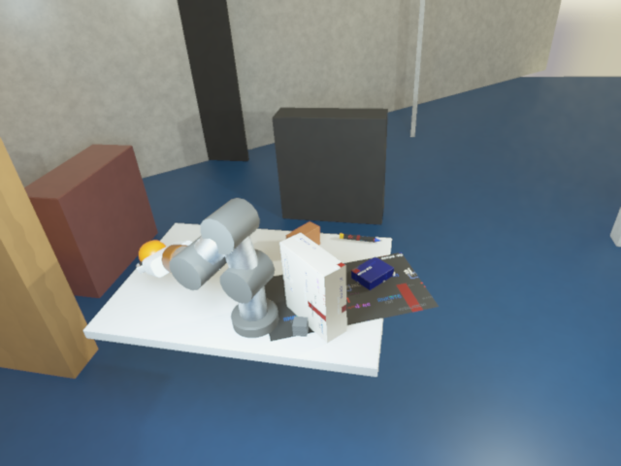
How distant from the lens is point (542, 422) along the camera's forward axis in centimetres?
148.7

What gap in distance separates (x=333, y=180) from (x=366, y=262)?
1.293 meters

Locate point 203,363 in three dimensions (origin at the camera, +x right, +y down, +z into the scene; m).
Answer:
(-0.432, 0.526, 1.782)

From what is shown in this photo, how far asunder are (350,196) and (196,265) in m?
1.660

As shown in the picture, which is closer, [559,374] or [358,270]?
[358,270]

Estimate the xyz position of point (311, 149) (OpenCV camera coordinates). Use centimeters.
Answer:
(0.8, -45.3, 238.8)

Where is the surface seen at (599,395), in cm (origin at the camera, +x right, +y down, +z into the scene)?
(101.8, 57.3, 156.1)

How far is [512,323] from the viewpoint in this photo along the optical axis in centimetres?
186.7

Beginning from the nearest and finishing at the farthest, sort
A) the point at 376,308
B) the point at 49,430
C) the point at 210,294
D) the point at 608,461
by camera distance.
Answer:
the point at 376,308 < the point at 210,294 < the point at 608,461 < the point at 49,430

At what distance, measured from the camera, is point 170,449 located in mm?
1481

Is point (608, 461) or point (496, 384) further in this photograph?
point (496, 384)

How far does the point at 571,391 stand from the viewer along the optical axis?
1.580m

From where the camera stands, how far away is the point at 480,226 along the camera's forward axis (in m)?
2.492

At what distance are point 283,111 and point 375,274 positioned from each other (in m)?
1.480

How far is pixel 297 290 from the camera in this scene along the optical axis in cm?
105.2

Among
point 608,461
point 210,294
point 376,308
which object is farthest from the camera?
point 608,461

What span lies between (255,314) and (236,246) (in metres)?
0.203

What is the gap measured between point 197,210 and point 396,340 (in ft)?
5.206

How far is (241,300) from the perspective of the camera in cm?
99.7

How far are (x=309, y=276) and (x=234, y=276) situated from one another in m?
0.163

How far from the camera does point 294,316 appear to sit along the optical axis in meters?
1.059

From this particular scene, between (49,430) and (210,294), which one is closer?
(210,294)

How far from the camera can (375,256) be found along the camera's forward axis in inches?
49.13
